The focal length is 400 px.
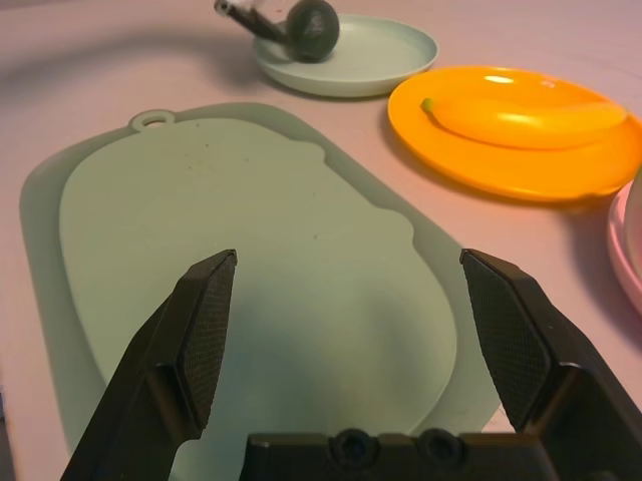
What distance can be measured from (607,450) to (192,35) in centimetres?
56.6

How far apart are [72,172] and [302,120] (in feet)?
0.615

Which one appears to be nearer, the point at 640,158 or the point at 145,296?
the point at 145,296

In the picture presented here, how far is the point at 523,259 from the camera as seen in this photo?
23.8 centimetres

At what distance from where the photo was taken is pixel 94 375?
0.599ft

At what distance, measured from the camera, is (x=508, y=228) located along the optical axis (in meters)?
0.257

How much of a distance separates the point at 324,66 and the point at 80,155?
0.859ft

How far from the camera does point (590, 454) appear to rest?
0.073 metres

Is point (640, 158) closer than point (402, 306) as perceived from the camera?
No

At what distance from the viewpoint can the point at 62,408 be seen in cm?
17.3

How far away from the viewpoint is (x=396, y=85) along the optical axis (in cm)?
38.3

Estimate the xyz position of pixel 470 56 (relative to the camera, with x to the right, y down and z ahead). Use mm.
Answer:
(179, -213, 451)

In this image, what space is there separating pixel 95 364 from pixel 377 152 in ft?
0.793

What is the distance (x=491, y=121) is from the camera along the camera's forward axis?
12.06 inches

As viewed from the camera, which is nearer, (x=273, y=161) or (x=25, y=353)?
(x=25, y=353)

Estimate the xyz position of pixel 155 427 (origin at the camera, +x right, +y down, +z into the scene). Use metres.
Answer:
(-0.032, 0.037, 0.079)

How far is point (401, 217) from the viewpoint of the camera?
10.33 inches

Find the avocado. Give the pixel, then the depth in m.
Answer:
(313, 28), 0.395 m
